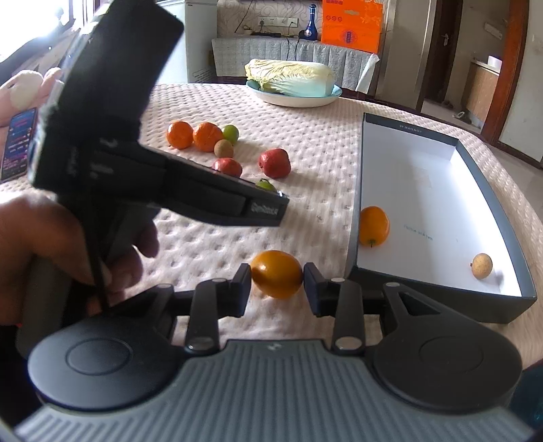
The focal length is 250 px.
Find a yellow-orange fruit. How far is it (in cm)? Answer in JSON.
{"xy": [277, 274], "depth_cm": 12.7}
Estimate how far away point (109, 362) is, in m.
0.04
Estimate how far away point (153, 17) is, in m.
0.06
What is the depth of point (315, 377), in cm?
4.5
